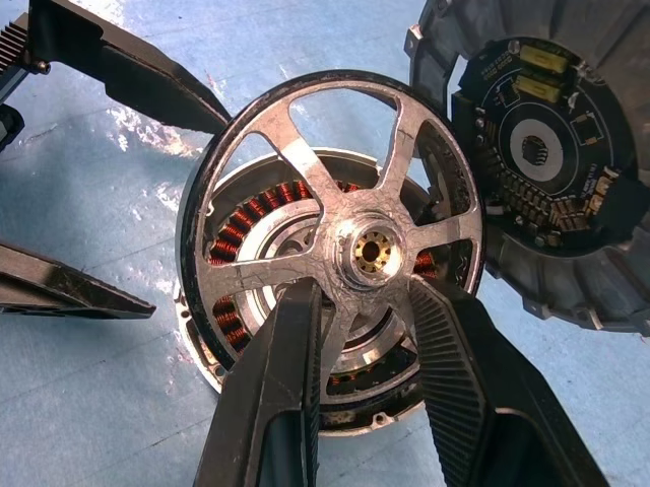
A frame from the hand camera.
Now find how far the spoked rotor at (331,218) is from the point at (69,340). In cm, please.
approximately 11.2 cm
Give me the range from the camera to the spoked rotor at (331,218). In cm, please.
approximately 9.7 cm
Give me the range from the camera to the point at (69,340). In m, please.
approximately 0.144 m
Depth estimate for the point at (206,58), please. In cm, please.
approximately 20.2 cm
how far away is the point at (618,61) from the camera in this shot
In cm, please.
approximately 7.2 cm
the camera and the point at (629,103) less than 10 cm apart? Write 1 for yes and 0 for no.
1
